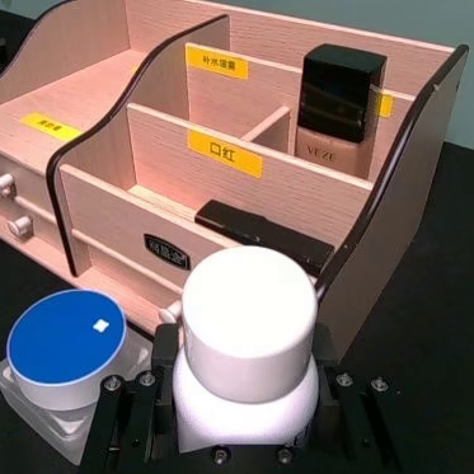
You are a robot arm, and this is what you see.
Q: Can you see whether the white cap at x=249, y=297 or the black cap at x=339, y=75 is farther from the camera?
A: black cap
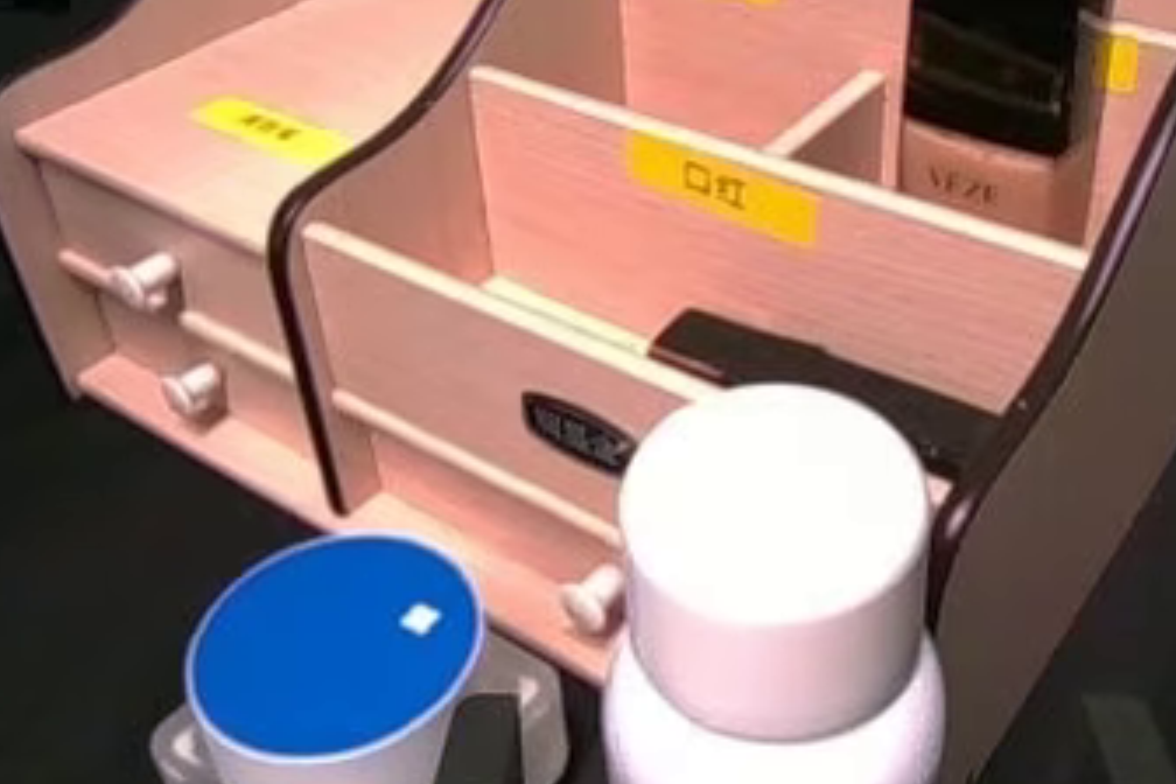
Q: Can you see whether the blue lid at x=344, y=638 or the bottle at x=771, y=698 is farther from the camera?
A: blue lid
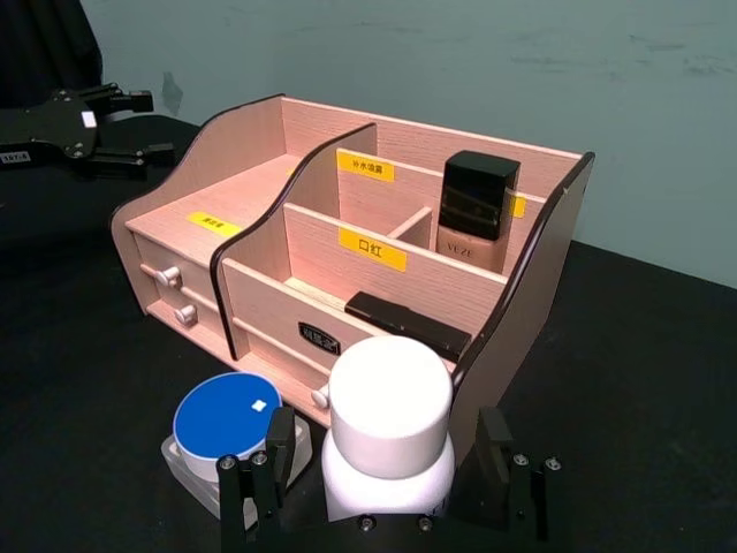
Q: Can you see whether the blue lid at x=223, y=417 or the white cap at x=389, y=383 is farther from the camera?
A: blue lid
